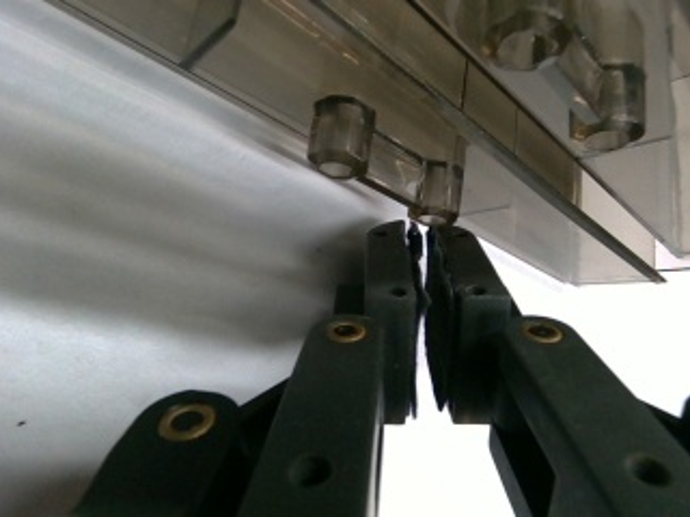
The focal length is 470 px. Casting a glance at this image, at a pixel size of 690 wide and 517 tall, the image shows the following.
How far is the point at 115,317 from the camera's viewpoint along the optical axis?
0.072 meters

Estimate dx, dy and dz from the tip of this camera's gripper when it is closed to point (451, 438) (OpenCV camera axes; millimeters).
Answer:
(9, 45, 9)

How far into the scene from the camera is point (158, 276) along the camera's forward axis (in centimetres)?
7.6

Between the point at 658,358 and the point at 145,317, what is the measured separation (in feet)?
0.844

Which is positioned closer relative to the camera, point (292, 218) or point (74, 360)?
point (74, 360)

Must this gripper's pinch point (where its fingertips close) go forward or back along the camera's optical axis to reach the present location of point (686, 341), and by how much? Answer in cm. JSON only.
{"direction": "forward", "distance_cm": 16.3}

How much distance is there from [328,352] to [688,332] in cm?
30.6

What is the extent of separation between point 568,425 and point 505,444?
23 mm

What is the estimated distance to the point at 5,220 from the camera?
65 millimetres

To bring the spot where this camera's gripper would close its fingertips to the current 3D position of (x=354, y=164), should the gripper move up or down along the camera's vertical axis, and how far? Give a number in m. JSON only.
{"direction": "up", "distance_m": 0.017}

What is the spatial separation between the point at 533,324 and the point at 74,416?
0.226ft

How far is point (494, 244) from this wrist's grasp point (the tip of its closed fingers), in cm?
3.1

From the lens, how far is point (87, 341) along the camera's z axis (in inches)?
2.73

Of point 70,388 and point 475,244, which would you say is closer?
point 70,388

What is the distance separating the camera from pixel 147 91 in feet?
0.254

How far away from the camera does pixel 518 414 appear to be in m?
0.072

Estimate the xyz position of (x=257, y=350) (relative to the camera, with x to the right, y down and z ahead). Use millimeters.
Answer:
(-16, 17, 86)

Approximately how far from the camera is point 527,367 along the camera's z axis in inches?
2.50

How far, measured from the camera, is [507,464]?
72 mm

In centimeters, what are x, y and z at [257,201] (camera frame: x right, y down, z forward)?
(-1.6, -1.1, 8.9)

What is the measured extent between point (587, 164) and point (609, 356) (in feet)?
0.421

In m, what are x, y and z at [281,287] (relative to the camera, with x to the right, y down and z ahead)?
(-0.012, 0.006, 0.090)

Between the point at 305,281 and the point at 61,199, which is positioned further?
the point at 305,281

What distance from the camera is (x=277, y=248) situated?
0.298 feet

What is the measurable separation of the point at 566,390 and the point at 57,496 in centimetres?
6.9
